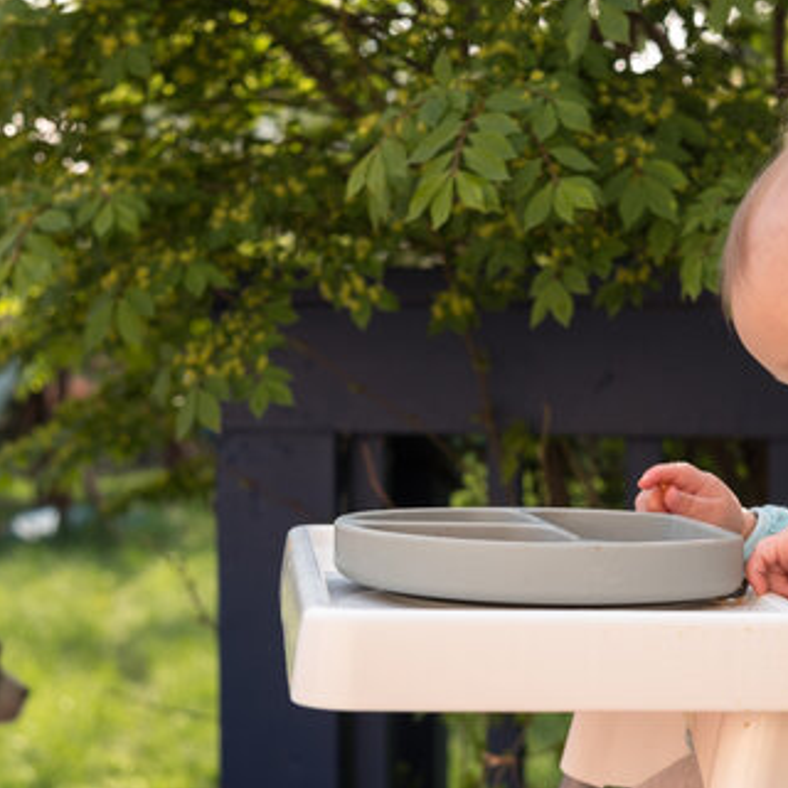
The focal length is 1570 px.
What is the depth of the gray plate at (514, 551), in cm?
90.5
